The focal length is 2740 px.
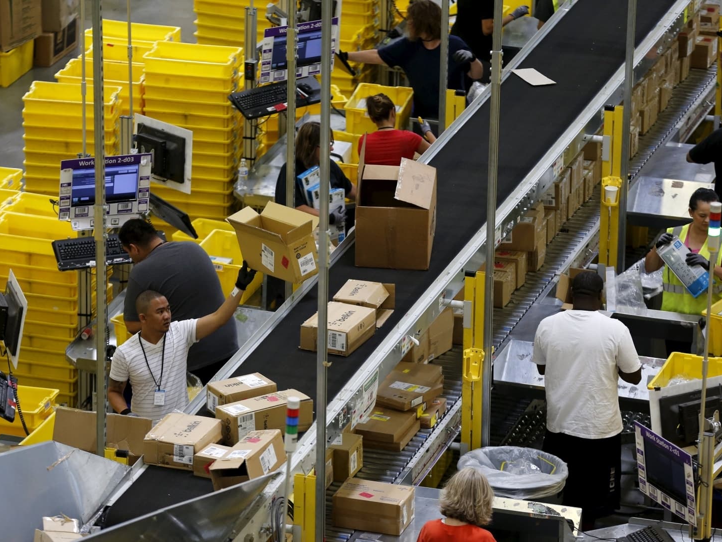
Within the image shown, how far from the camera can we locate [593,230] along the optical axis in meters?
17.9

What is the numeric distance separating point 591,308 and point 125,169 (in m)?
3.55

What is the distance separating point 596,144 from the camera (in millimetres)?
19218

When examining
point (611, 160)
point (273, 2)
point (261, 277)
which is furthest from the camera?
point (273, 2)

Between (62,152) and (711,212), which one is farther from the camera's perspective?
(62,152)

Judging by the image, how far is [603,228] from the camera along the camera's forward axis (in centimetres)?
1670

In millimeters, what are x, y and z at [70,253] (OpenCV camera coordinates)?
(-1766, -108, 16642)

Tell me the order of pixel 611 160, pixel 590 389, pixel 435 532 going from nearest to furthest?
pixel 435 532 < pixel 590 389 < pixel 611 160

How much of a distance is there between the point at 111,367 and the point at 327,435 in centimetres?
198

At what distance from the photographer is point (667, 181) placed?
1817 centimetres

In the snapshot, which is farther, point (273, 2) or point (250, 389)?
point (273, 2)

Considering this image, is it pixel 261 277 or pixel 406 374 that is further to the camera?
pixel 261 277

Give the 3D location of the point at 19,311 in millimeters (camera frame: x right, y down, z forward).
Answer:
(-1844, 218, 14797)

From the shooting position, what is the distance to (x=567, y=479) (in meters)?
13.1

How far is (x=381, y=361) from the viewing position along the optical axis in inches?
469

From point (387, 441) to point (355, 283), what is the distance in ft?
2.46

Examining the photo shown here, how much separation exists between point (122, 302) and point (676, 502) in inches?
262

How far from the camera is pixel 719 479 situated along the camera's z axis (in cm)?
1256

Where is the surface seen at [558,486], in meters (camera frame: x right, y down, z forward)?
(0.88, 0.96, 12.26)

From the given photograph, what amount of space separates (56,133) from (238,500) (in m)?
10.1

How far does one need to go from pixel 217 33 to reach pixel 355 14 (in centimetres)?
162

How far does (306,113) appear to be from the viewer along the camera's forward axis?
20.7 metres

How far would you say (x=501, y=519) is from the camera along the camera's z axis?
11.7 m
